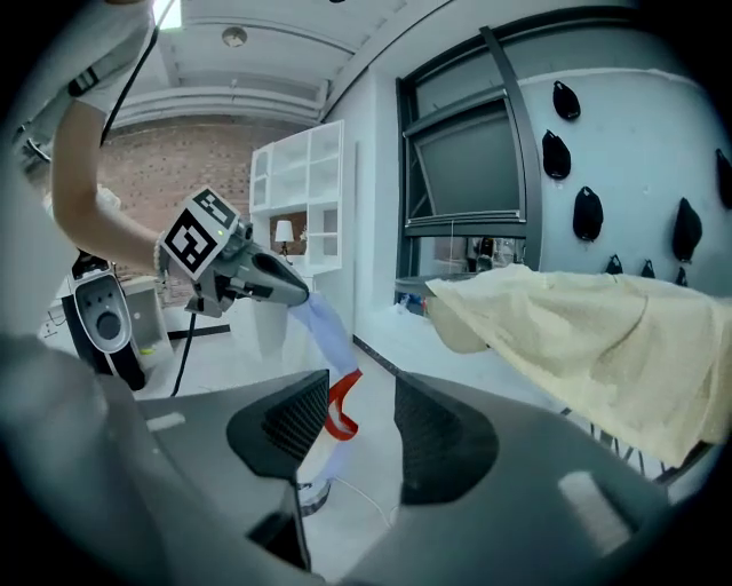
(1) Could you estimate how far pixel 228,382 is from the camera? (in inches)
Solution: Approx. 36.9 in
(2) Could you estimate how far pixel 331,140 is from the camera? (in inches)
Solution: Approx. 47.1 in
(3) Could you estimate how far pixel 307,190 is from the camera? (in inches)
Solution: Approx. 47.0 in
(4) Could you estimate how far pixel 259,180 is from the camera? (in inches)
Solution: Approx. 51.1 in
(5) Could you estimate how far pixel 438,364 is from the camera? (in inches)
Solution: Approx. 33.2 in
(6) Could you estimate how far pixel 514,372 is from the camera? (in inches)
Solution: Approx. 23.9 in
